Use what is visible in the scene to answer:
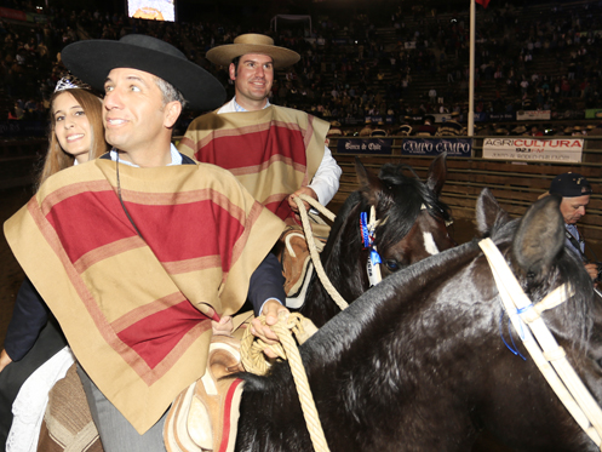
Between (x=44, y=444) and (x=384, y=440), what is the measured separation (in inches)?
50.6

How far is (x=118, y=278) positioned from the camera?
140 centimetres

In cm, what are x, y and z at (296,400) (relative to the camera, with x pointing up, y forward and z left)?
(-48, 124, 2)

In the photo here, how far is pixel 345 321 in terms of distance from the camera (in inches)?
49.6

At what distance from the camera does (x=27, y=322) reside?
1.61m

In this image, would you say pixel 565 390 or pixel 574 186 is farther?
pixel 574 186

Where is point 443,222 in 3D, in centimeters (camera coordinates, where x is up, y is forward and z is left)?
(2, 244, -75)

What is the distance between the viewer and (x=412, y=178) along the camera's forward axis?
8.23ft

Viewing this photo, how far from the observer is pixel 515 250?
1.03 m

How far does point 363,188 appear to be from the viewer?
251cm

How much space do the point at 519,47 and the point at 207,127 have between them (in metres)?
32.3

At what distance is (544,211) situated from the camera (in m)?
0.99

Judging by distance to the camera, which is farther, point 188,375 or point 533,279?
point 188,375

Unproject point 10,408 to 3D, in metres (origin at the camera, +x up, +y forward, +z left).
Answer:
(-0.74, 1.73, 1.17)

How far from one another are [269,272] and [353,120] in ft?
81.9

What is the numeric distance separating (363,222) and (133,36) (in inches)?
57.0

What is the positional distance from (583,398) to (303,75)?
3164 centimetres

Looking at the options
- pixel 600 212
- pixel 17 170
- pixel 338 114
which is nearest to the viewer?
pixel 600 212

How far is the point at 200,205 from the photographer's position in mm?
1546

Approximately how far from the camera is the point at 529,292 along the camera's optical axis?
109cm

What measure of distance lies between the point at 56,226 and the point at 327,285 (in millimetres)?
1267

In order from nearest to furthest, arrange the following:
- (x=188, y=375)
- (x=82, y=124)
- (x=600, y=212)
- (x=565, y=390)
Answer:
(x=565, y=390), (x=188, y=375), (x=82, y=124), (x=600, y=212)

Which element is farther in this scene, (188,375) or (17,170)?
(17,170)
